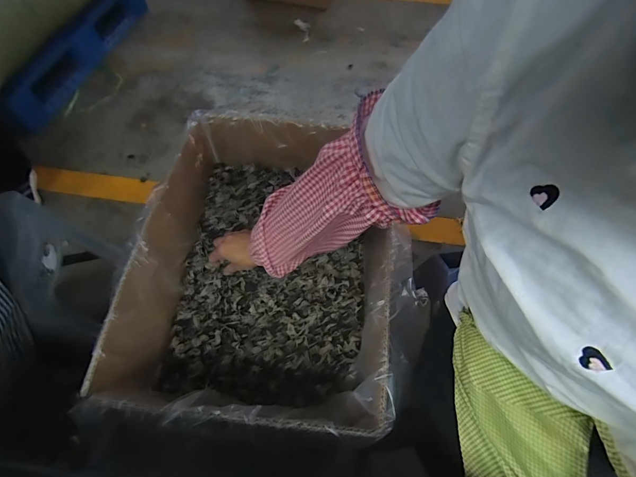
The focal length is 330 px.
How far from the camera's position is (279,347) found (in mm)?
583

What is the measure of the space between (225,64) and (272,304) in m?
1.34

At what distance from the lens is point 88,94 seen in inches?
56.98

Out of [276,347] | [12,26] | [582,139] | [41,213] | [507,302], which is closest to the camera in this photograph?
[582,139]

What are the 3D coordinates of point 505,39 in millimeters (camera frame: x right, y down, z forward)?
(89, -95, 158)

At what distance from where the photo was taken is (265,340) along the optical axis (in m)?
0.59

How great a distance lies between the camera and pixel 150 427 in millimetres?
362

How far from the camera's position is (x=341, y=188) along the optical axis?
33.2 centimetres

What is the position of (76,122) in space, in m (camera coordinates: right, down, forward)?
(-0.925, -0.442, 1.264)

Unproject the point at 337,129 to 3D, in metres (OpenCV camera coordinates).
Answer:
(0.034, -0.195, 0.593)

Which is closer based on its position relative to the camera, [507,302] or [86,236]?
[507,302]

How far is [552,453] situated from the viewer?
0.27m

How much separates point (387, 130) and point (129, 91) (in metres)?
1.55

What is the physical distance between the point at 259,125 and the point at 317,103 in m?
0.90

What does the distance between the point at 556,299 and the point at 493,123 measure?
11.0 cm

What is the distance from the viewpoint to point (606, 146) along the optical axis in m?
0.14

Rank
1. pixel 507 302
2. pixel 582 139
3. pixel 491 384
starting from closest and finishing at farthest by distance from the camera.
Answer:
pixel 582 139 → pixel 507 302 → pixel 491 384

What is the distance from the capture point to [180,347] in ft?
1.84

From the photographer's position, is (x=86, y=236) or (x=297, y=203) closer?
(x=297, y=203)

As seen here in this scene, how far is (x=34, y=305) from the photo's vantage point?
56.0 centimetres

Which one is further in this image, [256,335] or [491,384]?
[256,335]

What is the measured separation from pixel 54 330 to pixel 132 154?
86.9cm

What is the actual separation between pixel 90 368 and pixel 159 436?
0.12 meters
